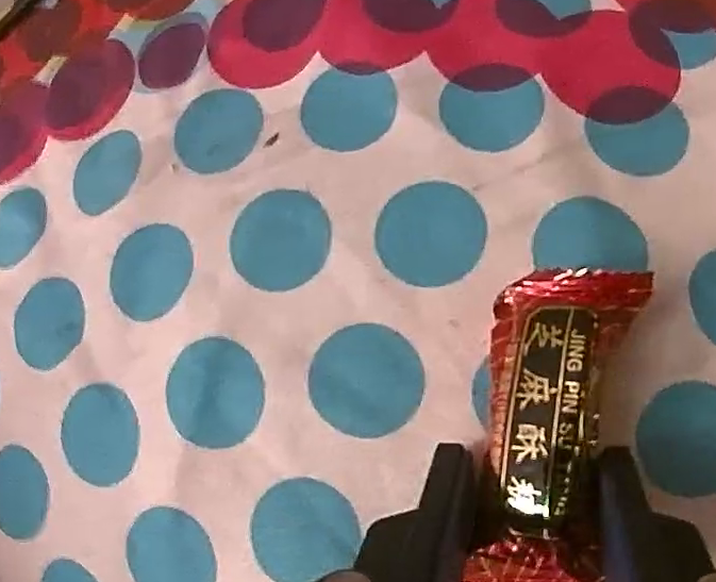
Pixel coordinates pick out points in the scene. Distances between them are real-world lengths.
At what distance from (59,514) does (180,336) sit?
0.056 m

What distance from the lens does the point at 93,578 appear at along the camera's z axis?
13.9 centimetres

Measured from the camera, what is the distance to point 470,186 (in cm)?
14.1

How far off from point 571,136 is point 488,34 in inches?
1.39

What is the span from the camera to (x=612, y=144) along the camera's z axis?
0.136 meters

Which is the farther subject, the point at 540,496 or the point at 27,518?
the point at 27,518

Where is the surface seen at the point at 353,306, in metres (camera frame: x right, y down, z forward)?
(-0.001, 0.003, 0.140)

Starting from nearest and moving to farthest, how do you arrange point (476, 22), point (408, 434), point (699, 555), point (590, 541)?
1. point (699, 555)
2. point (590, 541)
3. point (408, 434)
4. point (476, 22)

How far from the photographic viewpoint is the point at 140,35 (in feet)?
0.580

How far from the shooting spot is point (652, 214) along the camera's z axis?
12.9 cm

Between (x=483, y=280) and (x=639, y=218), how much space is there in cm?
3.7

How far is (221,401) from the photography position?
0.142 metres

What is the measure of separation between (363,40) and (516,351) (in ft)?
0.295

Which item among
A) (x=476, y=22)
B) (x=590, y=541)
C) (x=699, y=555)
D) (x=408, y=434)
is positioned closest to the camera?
(x=699, y=555)

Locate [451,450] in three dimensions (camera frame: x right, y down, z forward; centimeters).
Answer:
(1.6, 2.9, 11.6)

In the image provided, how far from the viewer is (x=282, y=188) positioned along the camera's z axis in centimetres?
15.2

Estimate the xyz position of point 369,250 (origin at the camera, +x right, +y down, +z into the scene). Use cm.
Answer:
(0.2, -0.9, 14.2)

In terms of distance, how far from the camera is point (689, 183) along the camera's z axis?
0.129 metres

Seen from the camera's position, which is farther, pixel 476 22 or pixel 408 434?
pixel 476 22

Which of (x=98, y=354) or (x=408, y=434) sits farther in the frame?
(x=98, y=354)

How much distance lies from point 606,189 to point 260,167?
81 millimetres

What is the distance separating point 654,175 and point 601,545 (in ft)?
0.265

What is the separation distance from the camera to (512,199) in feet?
0.452
